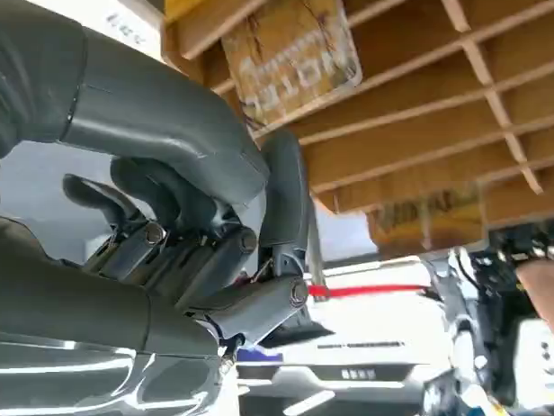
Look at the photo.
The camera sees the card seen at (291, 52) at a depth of 15 cm.
